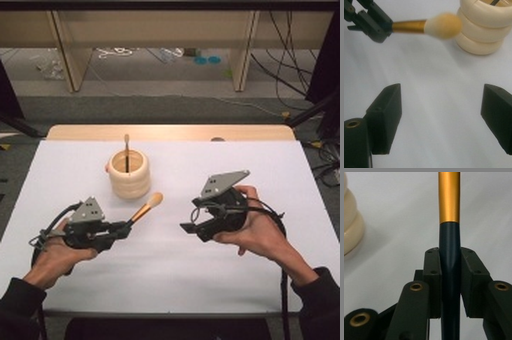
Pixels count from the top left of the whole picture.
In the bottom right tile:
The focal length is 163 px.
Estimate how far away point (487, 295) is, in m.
0.070
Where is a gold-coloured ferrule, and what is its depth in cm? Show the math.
Pixel: (449, 191)
Edges: (438, 191), (459, 191)
Size in pixels = 459 − 438 = 21 px
Physical size ≈ 1.3 cm
Depth = focal length × physical size / size in pixels = 163 × 1.3 / 21 = 10.1 cm
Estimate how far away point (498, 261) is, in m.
0.218
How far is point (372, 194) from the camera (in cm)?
30.1
